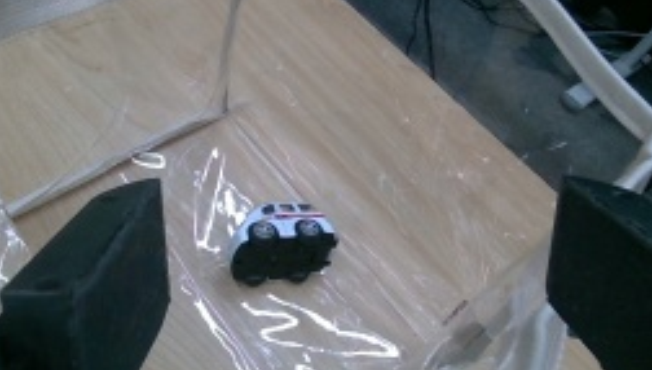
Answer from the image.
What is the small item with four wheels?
It is a small toy vehicle, white on top with a black underside.
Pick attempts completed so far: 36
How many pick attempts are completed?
36 pick attempts
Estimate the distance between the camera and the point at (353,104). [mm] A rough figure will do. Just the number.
464
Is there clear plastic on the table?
Yes, a clear, shiny plastic sheet or bag lies on the wooden tabletop.
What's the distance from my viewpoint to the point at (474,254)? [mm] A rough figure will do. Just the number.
414
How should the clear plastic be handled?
Gently, so it doesn't snag or tear.
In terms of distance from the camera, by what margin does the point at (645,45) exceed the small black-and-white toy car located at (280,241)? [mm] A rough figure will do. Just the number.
1890
